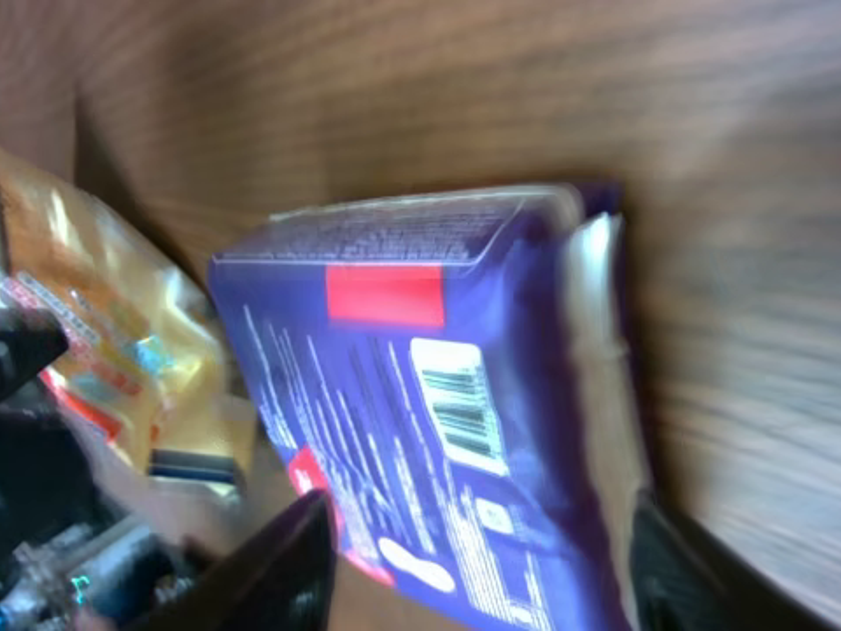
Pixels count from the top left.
Consider two statements: the barcode is to the right of the packet @ <137, 377>, and the barcode is to the left of the packet @ <137, 377>. Which statement fails, the second claim or the first claim? Answer: The second claim.
Which edge should a side-to-side scan start from, left or right, if the packet @ <137, 377> is meant to come after the barcode? Answer: Right.
If a cord tied at the lens exactly reached the barcode, would it be too short for the packet @ <137, 377>? Answer: Yes.
